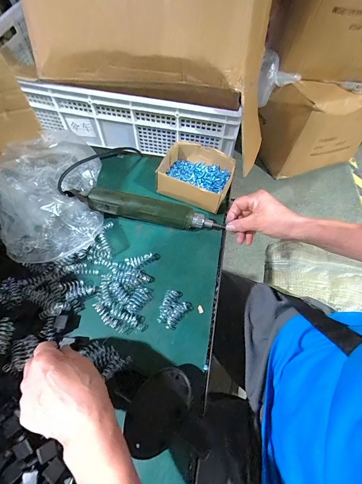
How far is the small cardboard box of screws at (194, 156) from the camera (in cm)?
50.9
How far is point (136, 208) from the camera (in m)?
0.455
